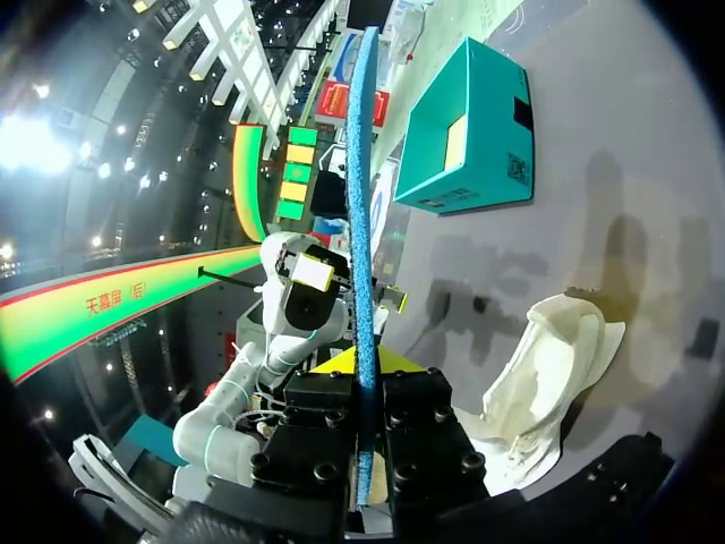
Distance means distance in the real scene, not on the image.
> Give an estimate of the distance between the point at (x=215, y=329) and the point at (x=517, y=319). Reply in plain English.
Looks like 818.9 cm.
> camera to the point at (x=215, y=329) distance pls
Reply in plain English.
Roughly 636.8 cm.
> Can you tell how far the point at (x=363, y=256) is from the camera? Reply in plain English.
The depth is 8.0 cm.
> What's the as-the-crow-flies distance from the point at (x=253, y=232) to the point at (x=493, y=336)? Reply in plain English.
Somewhere around 815.8 cm.
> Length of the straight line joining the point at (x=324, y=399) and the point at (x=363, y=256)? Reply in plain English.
Somewhere around 5.1 cm.
